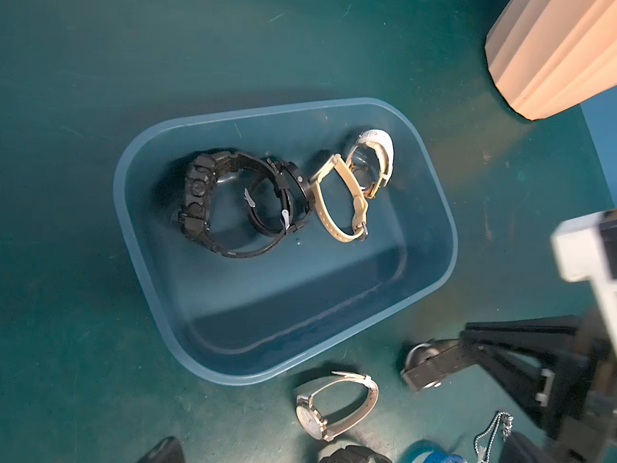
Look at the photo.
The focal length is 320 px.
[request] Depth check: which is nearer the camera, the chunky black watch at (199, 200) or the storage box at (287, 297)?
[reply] The chunky black watch
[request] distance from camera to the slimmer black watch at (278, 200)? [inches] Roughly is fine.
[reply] Approx. 11 inches
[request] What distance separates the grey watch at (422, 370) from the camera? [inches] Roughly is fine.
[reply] Approx. 11 inches
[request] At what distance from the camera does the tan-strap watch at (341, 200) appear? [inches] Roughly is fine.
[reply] Approx. 12 inches
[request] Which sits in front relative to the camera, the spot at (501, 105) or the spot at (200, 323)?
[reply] The spot at (200, 323)
